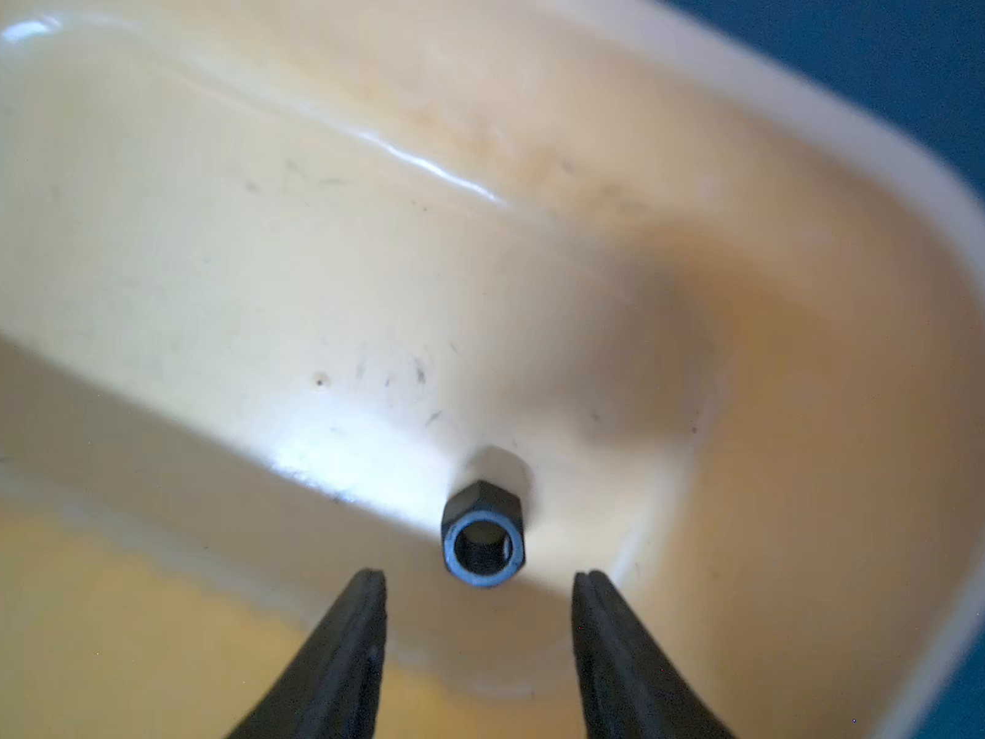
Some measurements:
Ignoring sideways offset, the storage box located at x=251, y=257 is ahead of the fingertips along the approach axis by 6 centimetres.
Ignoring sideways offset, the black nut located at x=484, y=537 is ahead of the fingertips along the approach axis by 3 centimetres.
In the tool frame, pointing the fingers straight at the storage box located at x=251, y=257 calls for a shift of 7 centimetres left and 6 centimetres up.
